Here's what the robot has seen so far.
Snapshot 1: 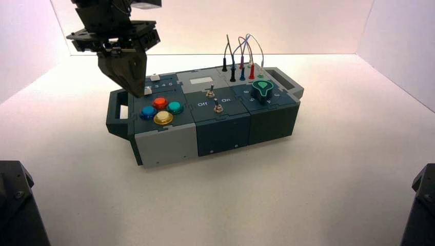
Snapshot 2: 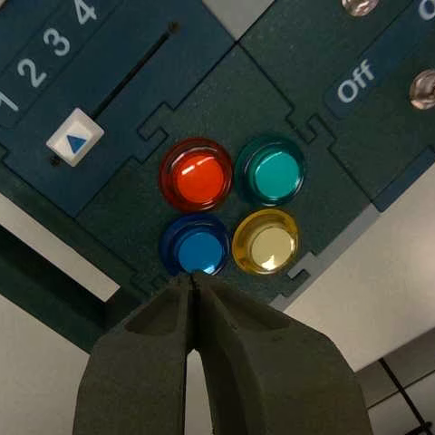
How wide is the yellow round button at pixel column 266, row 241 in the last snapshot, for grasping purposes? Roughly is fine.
3 centimetres
